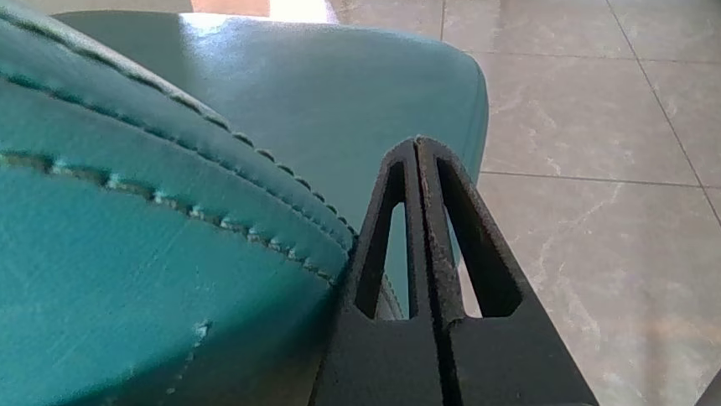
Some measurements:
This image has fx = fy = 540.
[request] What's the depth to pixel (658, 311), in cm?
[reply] 99.8 centimeters
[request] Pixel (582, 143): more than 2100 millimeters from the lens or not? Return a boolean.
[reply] False
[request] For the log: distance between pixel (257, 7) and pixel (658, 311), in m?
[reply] 1.732 meters
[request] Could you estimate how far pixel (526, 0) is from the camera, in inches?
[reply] 81.6 inches
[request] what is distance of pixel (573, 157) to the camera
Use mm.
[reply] 1344 millimeters
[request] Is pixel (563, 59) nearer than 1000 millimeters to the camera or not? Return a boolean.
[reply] False
